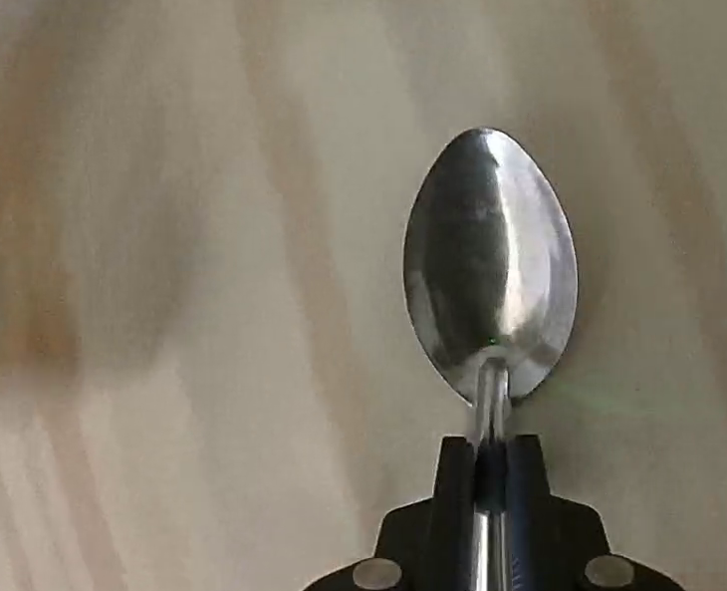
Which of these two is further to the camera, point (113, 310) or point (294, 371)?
point (113, 310)

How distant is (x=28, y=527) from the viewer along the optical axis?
168mm

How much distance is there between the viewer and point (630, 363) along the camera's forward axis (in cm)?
11.6

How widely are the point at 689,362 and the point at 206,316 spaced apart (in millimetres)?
113

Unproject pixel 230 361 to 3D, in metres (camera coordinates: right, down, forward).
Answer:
(-0.033, 0.016, 0.147)

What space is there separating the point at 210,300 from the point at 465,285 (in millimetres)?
66

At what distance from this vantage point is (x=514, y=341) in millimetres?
118

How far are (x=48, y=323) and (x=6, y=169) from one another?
0.061 m

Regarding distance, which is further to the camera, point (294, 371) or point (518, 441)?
point (294, 371)

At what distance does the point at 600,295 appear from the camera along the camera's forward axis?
0.393 feet

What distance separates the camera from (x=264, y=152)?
150 mm

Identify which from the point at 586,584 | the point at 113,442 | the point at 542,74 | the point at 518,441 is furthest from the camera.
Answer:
the point at 113,442

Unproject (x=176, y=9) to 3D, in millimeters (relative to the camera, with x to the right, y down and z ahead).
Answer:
(-61, -86, 168)

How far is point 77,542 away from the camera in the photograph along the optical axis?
0.160 meters

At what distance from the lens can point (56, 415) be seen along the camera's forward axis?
6.55 inches

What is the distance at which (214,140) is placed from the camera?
6.14 inches

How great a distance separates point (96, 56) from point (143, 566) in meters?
0.155

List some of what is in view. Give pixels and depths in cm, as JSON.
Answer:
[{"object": "steel spoon", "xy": [490, 266], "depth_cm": 12.0}]
